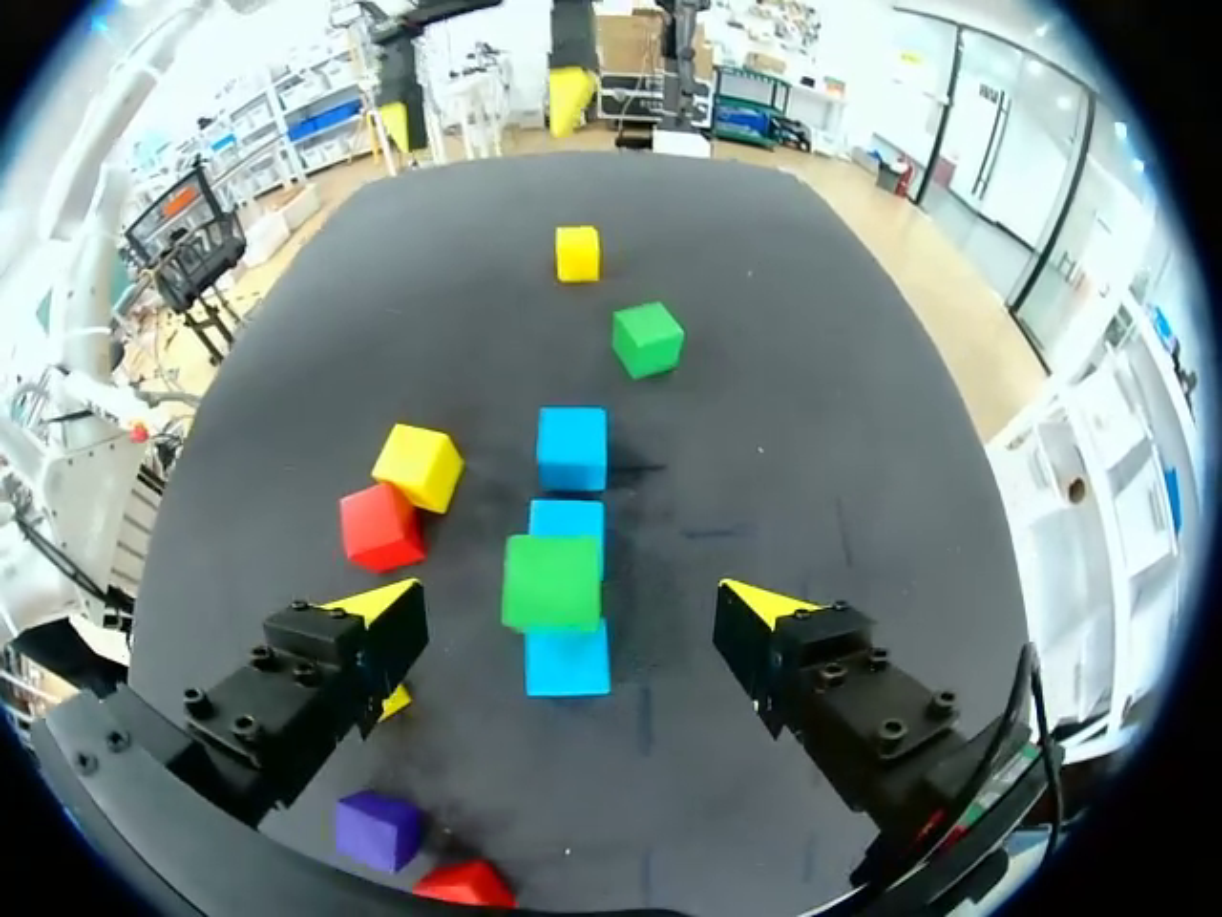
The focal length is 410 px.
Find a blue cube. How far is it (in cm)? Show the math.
Location: (569, 449)
Edge pixels: (537, 449), (606, 449)
Size in pixels = 606 - 537 = 69 px
Physical size: about 3.1 cm
Distance from the camera = focal length * physical size / size in pixels = 410 * 3.1 / 69 = 18.4 cm
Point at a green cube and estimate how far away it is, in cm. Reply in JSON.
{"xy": [646, 335], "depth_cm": 21.8}
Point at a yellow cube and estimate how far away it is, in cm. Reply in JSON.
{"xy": [422, 463], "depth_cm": 17.7}
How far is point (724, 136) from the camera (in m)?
2.72
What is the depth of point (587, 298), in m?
0.28
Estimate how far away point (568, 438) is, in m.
0.18
